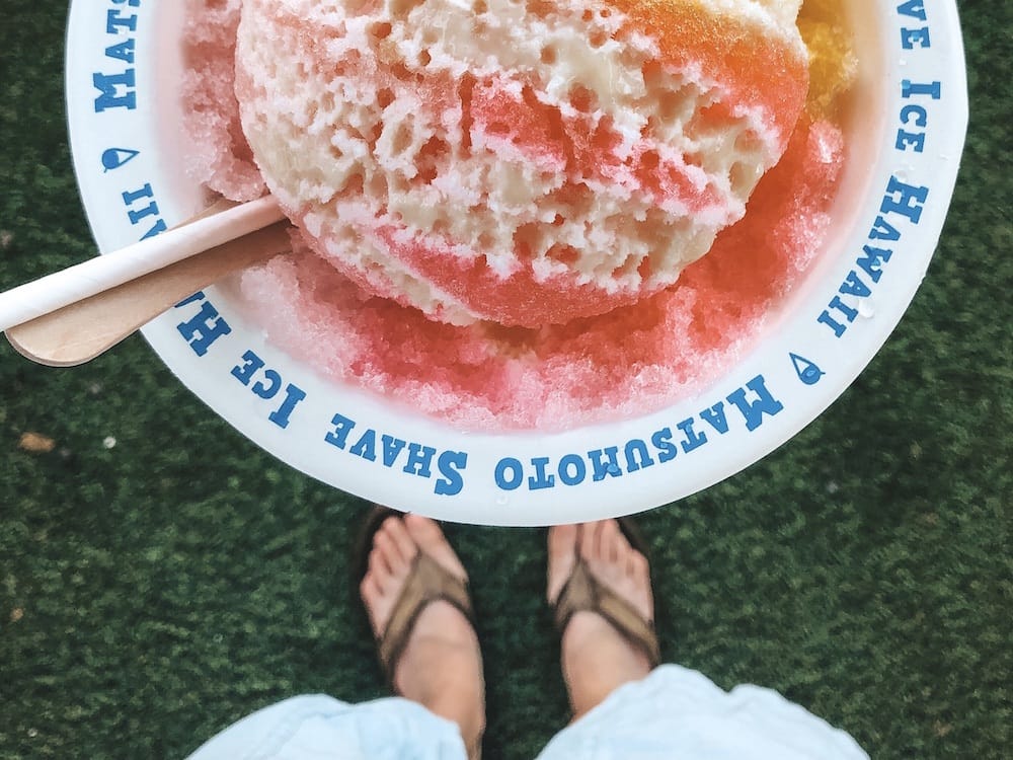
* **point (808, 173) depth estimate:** 889 millimeters
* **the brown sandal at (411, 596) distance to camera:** 1281 millimeters
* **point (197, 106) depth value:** 878 millimeters
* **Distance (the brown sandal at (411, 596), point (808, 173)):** 599 millimeters
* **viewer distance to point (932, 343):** 1219 millimeters
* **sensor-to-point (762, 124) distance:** 809 millimeters
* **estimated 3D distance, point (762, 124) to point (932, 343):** 487 millimeters
